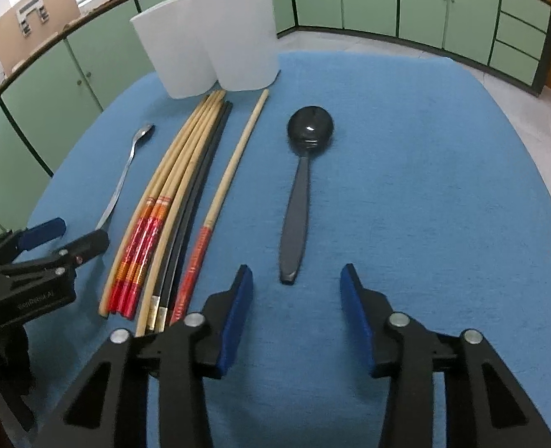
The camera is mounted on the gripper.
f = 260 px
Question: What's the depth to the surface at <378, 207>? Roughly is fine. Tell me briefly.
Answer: Around 15 cm.

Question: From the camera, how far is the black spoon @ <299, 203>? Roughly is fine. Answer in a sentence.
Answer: The camera is 15 cm from the black spoon @ <299, 203>.

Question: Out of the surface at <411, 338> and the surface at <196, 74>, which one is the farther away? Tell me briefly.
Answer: Looks like the surface at <196, 74>.

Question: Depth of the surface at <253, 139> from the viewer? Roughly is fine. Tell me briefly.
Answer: Somewhere near 20 cm.

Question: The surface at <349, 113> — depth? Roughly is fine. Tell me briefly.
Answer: 20 cm or so.

